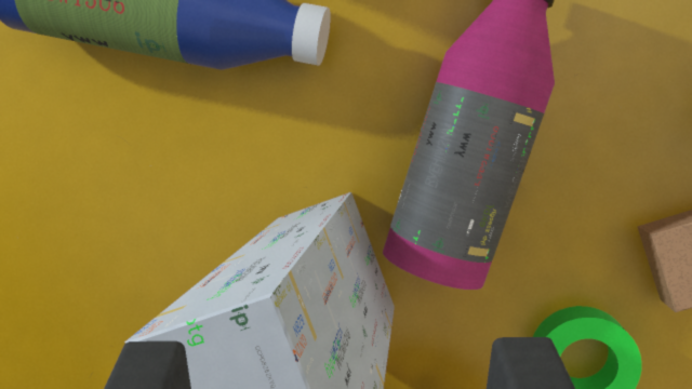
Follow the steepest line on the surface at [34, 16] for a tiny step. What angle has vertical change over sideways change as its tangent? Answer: About 44°
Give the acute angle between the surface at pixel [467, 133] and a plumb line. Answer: About 75°
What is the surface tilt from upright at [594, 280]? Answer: About 90°
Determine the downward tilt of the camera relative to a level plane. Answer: About 79°
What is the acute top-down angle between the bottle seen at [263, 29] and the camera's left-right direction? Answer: About 11°
